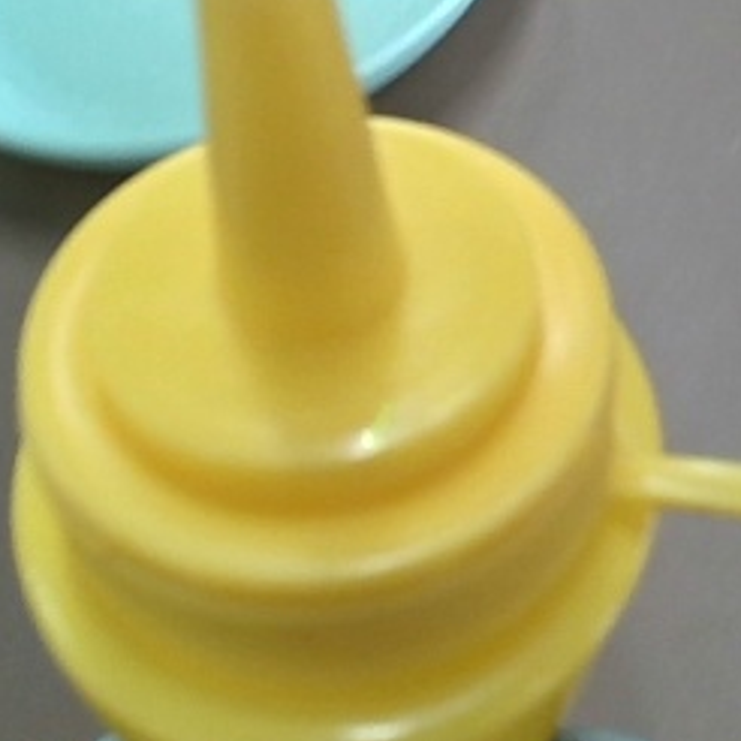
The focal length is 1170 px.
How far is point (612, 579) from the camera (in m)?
0.086
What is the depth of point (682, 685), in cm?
22.6
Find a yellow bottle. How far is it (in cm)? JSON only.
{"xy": [338, 414], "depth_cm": 7.1}
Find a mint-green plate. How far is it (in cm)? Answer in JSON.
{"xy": [25, 1], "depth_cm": 34.0}
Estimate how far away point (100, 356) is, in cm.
7.5
